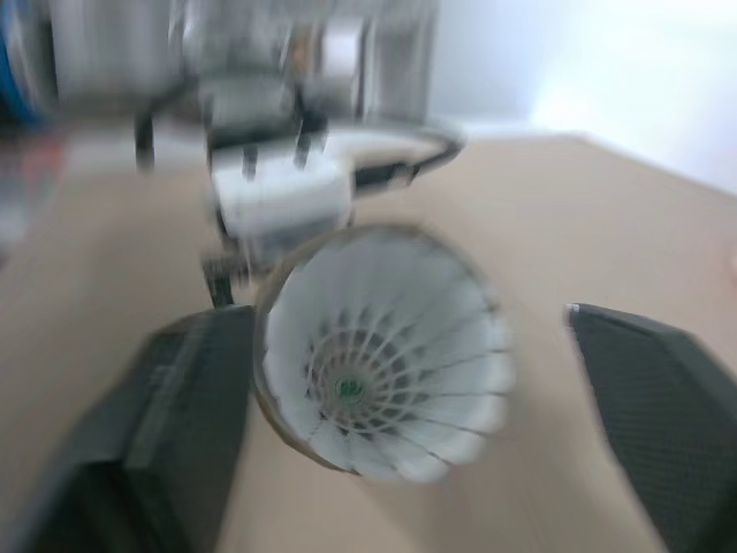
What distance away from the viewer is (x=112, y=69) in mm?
227

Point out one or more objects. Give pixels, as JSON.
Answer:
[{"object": "white shuttlecock", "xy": [381, 353]}]

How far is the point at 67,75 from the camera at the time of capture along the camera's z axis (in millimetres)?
226

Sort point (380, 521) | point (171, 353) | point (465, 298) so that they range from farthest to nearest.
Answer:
point (380, 521) > point (465, 298) > point (171, 353)

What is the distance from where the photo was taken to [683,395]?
6.8cm

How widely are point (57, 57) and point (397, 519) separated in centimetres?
27.2

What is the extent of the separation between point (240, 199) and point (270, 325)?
72 mm

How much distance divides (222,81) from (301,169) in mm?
91

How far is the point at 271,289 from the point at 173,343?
5.1 cm

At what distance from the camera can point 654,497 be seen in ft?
0.242

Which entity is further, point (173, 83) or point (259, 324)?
point (173, 83)

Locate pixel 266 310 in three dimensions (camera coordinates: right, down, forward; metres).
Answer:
(-0.027, 0.008, 0.116)

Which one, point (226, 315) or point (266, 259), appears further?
point (266, 259)

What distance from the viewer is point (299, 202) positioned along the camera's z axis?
0.568 feet

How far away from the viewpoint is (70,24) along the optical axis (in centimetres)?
21.7

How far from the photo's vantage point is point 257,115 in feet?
0.754

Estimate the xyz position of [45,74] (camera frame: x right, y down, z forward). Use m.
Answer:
(-0.162, -0.102, 0.225)

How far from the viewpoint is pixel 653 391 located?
74mm
